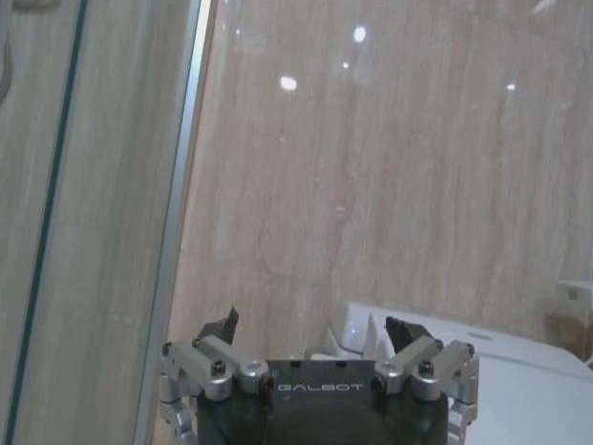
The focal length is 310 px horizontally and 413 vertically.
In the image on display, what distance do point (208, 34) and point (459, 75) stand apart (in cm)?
63.3

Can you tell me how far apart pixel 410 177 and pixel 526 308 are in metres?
0.369

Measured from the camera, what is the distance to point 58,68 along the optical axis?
0.710 metres

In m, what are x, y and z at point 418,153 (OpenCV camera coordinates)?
(0.304, -0.130, 0.771)

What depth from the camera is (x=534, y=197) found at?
76.3 cm

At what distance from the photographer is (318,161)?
0.754 metres

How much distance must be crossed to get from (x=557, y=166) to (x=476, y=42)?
1.028 ft

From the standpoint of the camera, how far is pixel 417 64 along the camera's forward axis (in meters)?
0.790

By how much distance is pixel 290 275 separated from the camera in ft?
2.345

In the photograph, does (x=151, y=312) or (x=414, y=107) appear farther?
(x=414, y=107)

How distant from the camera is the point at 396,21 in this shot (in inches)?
31.28

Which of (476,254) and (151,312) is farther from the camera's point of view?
(476,254)

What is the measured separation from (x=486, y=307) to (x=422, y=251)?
184mm

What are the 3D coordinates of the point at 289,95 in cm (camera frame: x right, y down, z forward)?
(-1.9, -23.4, 76.6)

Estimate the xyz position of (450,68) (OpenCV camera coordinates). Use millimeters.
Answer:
(396, -299, 793)

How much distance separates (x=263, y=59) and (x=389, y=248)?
18.34 inches

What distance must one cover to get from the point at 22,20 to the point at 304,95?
25.70 inches

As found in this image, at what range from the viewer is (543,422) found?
0.388m

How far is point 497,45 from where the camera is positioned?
0.802 meters

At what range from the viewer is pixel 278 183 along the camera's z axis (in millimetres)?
742
